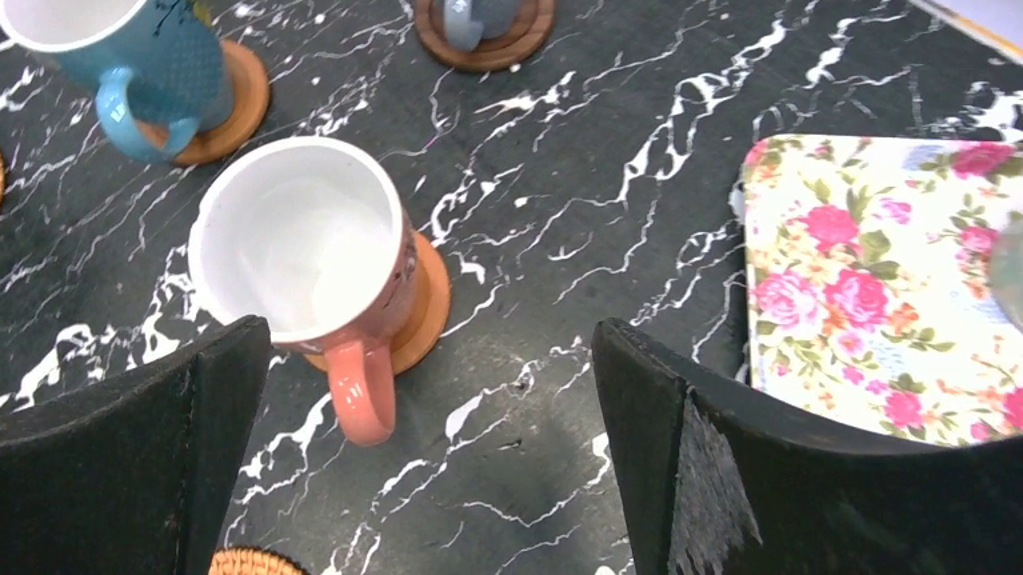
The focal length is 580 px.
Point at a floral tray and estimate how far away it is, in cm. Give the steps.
Location: (887, 342)
Endpoints: (748, 290), (987, 290)
Span in the image = 987 − 748 = 239 px
Actual span ≈ 11.4 cm
Depth = focal length × actual span ÷ span in the image = 580 × 11.4 ÷ 239 = 27.7 cm
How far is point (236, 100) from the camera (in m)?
0.36
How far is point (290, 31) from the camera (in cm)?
38.2
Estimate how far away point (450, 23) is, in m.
0.29
